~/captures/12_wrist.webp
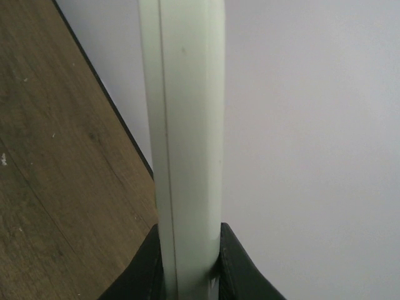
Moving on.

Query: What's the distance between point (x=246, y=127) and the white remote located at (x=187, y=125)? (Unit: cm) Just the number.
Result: 41.7
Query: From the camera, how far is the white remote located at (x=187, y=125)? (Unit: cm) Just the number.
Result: 5.3
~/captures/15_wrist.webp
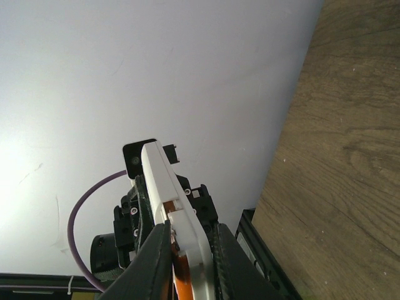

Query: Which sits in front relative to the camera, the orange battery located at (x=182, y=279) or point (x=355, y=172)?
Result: orange battery located at (x=182, y=279)
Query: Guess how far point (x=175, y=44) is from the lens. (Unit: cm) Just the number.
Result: 55.9
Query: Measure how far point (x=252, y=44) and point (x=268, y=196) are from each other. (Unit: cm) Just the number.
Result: 37.7
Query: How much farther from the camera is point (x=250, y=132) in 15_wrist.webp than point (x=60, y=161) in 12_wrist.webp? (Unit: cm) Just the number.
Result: 33.1
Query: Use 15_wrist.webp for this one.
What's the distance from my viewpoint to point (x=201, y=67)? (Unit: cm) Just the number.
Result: 58.4
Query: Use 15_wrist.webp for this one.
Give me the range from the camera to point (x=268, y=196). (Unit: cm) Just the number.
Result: 60.9
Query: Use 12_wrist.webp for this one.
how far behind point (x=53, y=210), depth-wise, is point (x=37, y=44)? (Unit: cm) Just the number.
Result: 10.3
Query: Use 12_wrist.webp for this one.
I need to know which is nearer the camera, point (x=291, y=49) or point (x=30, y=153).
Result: point (x=30, y=153)
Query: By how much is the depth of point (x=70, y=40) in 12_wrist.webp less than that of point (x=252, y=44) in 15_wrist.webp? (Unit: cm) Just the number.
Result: 11.5
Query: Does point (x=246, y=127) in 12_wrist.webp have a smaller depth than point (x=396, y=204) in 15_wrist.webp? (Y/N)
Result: N
